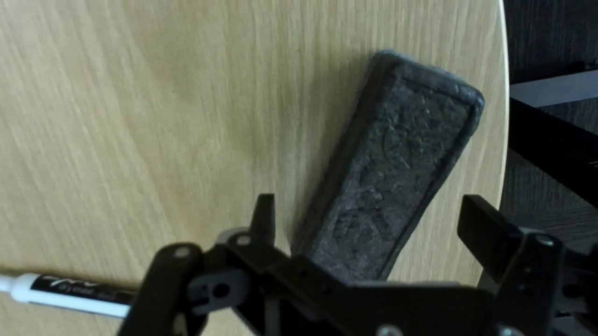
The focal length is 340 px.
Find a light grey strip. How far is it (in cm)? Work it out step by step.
Pixel: (572, 87)
Endpoints: (553, 77), (557, 103)
Span in pixels = √((557 - 553)² + (103 - 77)²) = 26 px
Actual span ≈ 7.2 cm
Depth = focal length · actual span / span in pixels = 340 · 7.2 / 26 = 94.2 cm
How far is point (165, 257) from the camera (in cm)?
10.4
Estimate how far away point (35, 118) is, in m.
0.177
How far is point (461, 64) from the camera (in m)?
0.165
